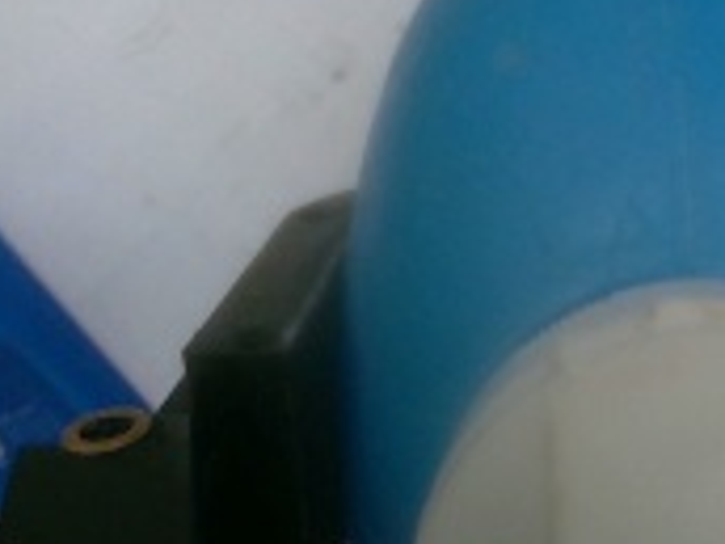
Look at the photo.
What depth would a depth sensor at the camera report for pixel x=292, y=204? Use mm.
381
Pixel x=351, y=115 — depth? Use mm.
372
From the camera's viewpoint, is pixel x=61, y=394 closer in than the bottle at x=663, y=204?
No.
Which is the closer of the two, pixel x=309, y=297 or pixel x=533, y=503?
pixel x=533, y=503
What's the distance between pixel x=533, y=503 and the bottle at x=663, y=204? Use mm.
29
